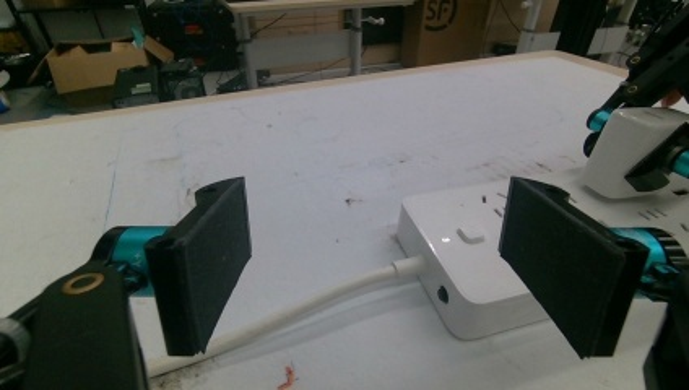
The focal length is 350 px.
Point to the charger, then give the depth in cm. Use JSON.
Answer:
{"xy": [631, 150], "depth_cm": 20.5}

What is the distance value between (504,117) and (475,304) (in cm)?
29.5

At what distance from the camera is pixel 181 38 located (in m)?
2.449

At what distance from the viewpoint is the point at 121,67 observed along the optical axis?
6.596ft

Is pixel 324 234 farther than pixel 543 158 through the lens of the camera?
No

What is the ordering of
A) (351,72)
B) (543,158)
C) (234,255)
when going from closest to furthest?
(234,255) < (543,158) < (351,72)

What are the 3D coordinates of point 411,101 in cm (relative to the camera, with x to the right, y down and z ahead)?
(8.2, -11.4, 43.1)

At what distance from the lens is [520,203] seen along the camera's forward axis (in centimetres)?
9.7

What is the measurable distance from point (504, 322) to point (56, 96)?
2.895 metres

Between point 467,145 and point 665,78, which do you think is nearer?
point 665,78

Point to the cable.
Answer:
[324,298]

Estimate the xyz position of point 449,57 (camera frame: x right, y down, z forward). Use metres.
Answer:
(0.776, -1.023, 2.616)

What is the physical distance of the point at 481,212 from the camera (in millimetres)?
215

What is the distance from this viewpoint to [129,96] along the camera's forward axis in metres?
1.318

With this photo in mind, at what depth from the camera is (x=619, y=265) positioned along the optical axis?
0.064 metres

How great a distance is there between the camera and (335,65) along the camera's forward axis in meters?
2.277

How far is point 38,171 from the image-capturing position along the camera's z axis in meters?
0.307

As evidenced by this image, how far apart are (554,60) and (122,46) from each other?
2376 millimetres

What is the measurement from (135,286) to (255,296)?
0.436 ft
